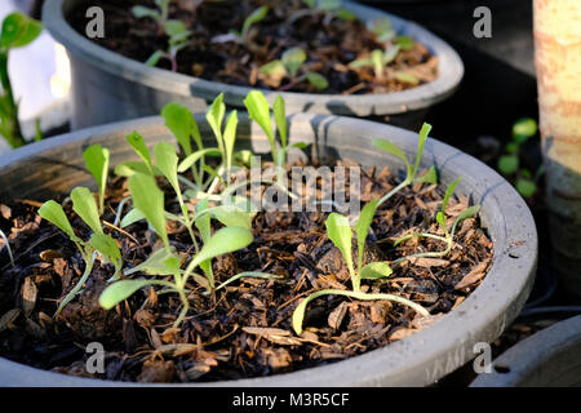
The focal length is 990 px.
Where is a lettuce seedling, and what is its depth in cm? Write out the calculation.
Pixel: (363, 271)
Edges: (300, 333), (367, 204)
Apparent size = √((367 − 300)² + (333 − 204)²) = 145 px
Real size ≈ 6.9 cm
Depth = focal length × real size / apparent size = 990 × 6.9 / 145 = 47.1 cm
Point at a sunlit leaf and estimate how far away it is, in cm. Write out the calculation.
Pixel: (150, 203)
Edges: (136, 173), (168, 247)
Apparent size = √((168 − 136)² + (247 − 173)²) = 81 px
Real size ≈ 3.6 cm
Depth = focal length × real size / apparent size = 990 × 3.6 / 81 = 44.0 cm
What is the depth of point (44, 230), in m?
0.552
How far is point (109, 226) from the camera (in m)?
0.550
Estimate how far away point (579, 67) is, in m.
0.587
